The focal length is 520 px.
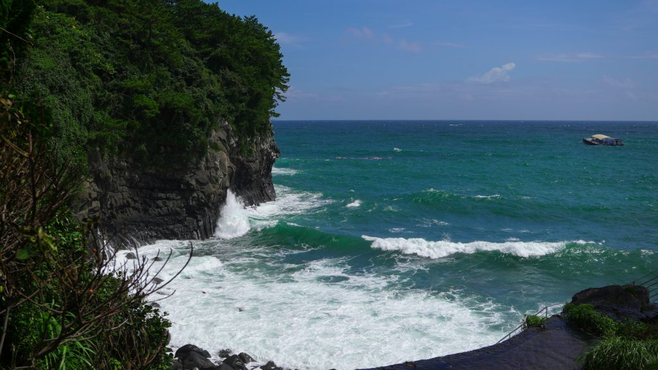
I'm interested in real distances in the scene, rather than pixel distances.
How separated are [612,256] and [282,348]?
17922mm

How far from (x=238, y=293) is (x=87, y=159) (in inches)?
315

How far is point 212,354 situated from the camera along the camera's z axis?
1448 centimetres

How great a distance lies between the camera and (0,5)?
1206 cm

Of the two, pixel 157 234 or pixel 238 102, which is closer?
pixel 157 234

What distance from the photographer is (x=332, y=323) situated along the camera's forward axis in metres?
16.3

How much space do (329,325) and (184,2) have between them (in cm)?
2254

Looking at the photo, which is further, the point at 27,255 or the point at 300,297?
the point at 300,297

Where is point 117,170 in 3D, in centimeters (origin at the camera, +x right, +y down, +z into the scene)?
(-942, -64, 2309)

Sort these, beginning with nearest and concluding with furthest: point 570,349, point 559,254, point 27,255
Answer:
point 27,255 < point 570,349 < point 559,254

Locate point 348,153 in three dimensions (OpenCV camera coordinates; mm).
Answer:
(2984, -4843, 78812)

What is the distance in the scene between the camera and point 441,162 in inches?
2601

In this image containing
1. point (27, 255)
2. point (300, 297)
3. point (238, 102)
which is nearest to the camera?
point (27, 255)

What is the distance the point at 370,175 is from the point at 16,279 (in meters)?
47.1

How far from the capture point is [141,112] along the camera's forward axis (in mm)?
23453

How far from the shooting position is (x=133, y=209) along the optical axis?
2395 cm

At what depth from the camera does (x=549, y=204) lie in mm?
37156

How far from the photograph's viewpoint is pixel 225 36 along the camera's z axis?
31.3 m

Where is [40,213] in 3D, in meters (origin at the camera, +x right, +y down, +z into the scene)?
(-3.13, 0.31, 5.61)

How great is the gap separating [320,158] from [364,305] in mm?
52551

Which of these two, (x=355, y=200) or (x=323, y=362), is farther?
(x=355, y=200)

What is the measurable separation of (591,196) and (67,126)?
37.6 m

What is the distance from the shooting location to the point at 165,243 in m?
24.5
